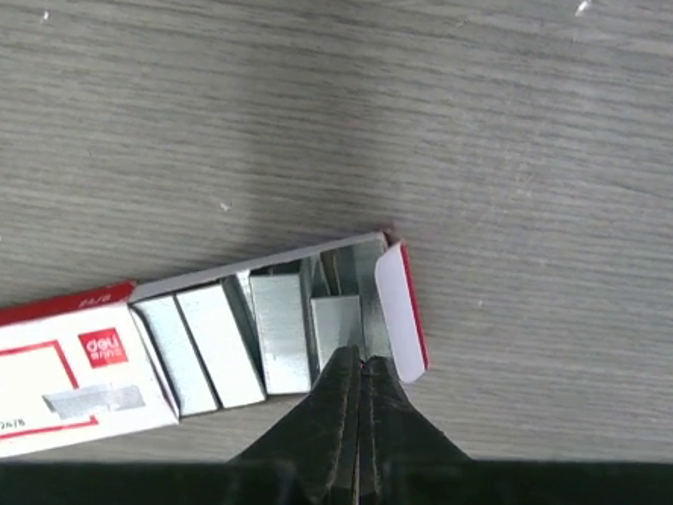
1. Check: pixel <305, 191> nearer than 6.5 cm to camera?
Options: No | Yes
No
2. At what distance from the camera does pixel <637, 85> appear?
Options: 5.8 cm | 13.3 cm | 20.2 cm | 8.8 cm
13.3 cm
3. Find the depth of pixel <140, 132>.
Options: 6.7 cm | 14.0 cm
14.0 cm
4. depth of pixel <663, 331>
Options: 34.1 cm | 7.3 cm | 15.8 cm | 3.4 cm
15.8 cm
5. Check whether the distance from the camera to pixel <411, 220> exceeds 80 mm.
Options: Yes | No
Yes
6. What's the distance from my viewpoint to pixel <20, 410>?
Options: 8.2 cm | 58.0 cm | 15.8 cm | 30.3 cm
15.8 cm
